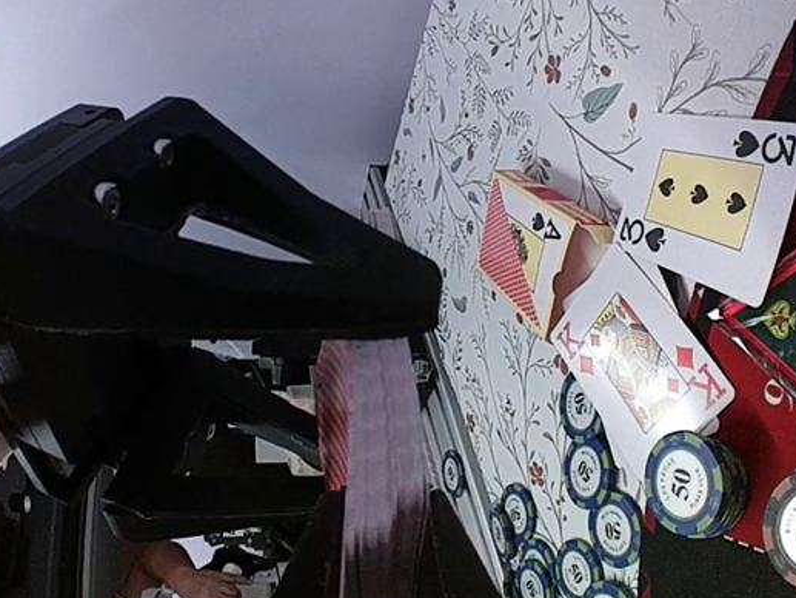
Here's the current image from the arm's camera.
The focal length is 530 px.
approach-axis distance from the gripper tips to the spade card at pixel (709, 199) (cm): 9.7
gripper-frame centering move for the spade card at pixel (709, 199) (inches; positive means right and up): 4.8, 1.2
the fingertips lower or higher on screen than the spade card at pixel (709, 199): lower
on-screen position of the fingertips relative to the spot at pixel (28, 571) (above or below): above
